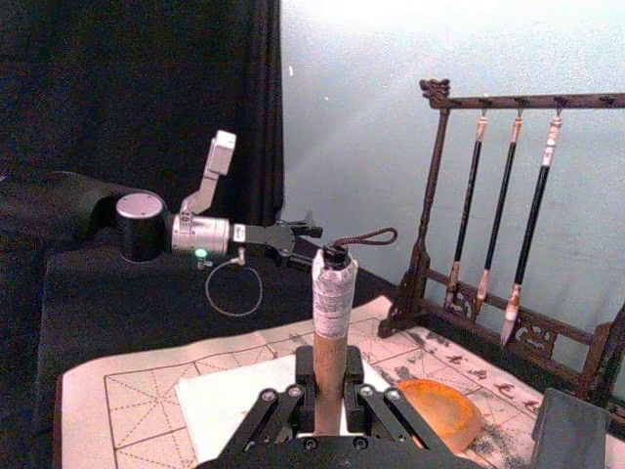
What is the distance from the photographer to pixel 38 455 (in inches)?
13.39

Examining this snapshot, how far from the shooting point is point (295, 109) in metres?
1.073

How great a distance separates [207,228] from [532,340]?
434 millimetres

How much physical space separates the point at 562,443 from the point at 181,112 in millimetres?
1012

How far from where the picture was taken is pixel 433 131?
0.689 m

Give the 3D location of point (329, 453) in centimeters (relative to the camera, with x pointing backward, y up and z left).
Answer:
(-9.5, -5.4, -0.5)

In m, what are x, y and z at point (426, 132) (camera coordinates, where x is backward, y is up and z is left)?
(-0.701, 0.187, -0.212)

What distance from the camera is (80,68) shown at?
2.828 feet

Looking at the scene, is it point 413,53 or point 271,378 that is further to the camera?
point 413,53

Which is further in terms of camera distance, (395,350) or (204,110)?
(204,110)

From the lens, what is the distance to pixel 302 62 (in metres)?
1.024

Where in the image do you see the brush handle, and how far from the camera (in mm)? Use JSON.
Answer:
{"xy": [330, 323], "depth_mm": 124}

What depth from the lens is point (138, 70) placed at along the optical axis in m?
0.929

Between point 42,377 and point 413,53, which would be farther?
point 413,53

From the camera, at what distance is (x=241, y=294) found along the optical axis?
2.264 feet

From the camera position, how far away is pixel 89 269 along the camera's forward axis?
751 mm

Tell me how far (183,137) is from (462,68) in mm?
710

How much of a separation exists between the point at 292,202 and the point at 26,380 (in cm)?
79.3
